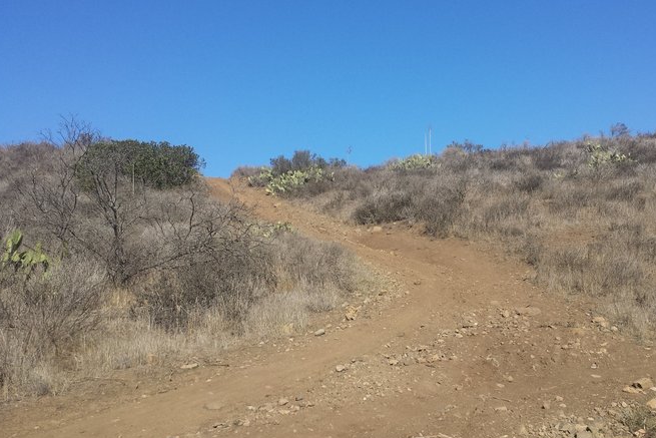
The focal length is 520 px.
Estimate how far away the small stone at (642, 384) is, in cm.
550.4
